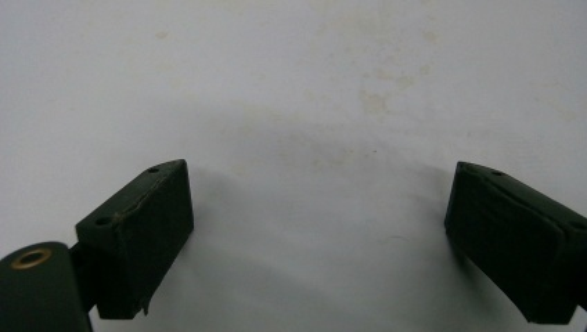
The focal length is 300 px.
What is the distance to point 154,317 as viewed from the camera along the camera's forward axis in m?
0.084

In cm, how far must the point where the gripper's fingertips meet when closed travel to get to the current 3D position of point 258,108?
4.1

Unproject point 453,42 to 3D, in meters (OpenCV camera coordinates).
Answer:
(0.077, -0.059, 0.143)

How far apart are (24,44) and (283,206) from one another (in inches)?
5.75

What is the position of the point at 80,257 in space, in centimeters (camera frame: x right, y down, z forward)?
(-4.4, 1.9, 6.2)

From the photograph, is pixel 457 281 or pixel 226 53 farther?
pixel 226 53

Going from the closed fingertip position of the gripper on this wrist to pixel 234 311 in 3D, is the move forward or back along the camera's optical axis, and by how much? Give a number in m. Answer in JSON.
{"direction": "back", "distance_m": 0.021}

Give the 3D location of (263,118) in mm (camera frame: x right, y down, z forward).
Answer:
(-12, -19, 124)

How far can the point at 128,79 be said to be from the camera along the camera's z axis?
13.3cm

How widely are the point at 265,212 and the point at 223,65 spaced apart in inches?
2.84

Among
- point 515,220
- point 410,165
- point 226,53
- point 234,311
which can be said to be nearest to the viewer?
point 515,220

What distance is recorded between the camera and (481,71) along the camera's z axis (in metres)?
0.136

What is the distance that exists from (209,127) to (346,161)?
0.186 feet

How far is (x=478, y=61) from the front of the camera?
13.8cm

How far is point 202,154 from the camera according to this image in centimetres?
11.7

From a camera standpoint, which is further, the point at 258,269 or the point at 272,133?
the point at 272,133

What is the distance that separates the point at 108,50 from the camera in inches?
5.52

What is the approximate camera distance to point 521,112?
127 mm

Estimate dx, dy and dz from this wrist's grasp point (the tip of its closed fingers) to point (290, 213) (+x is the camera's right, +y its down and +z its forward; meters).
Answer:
(-0.010, 0.010, -0.006)

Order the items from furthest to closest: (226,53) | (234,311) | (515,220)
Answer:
1. (226,53)
2. (234,311)
3. (515,220)

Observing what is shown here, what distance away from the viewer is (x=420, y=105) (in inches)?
5.02

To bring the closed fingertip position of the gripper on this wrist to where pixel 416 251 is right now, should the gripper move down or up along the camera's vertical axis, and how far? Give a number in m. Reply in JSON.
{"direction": "down", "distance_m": 0.023}

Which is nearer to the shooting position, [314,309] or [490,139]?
[314,309]

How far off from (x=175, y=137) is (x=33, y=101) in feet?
0.215

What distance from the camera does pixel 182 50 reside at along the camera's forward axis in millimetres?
140

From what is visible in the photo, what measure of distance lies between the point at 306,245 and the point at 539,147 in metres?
0.102
